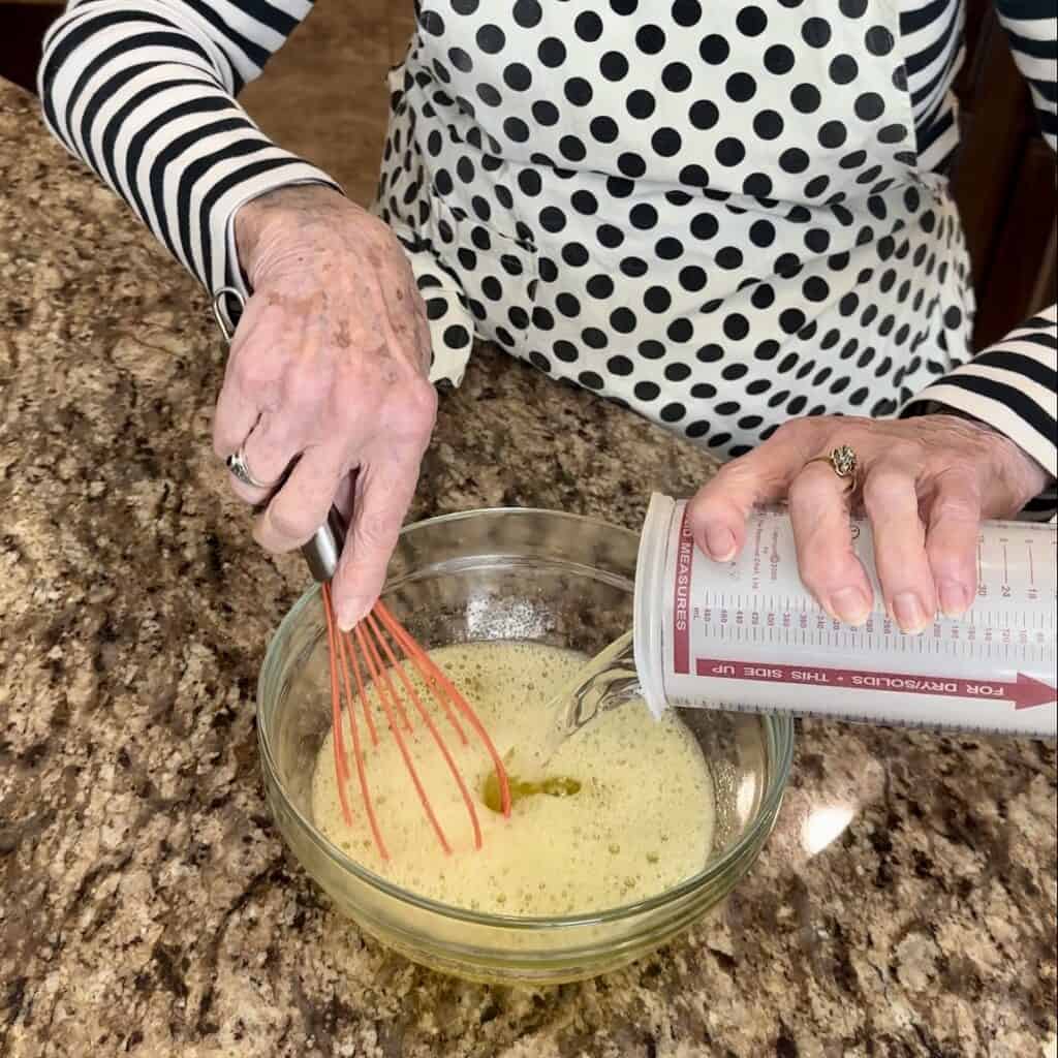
* **the orange whisk at (x=378, y=667) range from camera:** 70.1 centimeters
